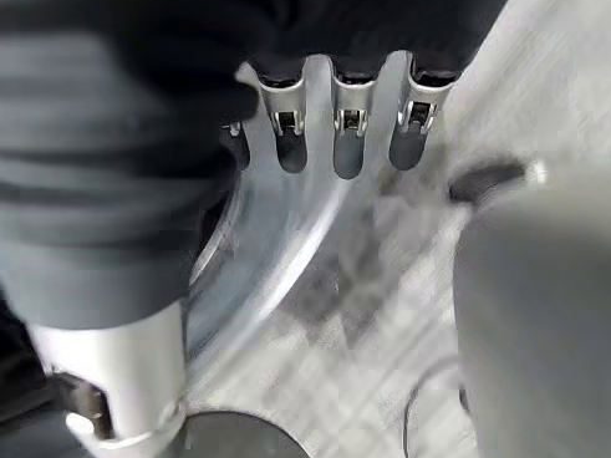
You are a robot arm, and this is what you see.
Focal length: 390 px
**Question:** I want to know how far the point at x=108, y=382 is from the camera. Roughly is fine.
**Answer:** ~6 cm

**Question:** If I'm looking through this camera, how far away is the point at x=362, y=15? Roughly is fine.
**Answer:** ~7 cm

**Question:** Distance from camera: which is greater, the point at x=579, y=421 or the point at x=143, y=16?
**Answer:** the point at x=579, y=421

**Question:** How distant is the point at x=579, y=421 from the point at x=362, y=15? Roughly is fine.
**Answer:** ~14 cm

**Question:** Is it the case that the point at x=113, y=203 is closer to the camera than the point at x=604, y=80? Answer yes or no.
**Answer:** yes

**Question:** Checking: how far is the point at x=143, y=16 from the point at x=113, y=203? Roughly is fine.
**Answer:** ~2 cm

